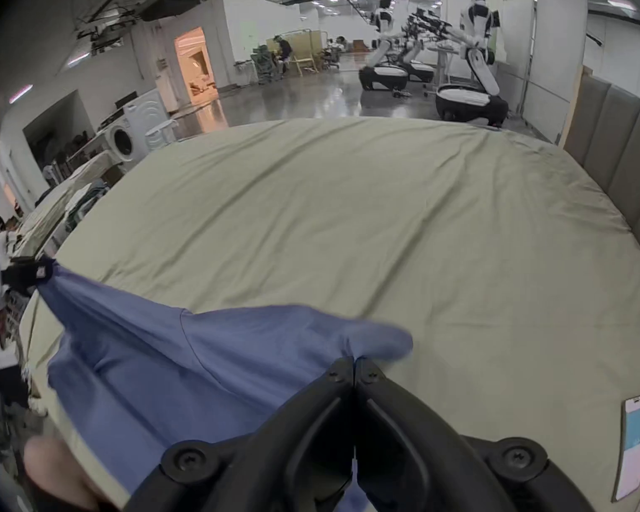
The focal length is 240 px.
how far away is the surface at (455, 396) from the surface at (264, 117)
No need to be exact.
~340 centimeters
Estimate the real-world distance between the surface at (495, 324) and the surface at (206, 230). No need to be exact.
~49 centimeters
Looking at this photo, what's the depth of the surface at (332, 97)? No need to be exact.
~304 centimeters
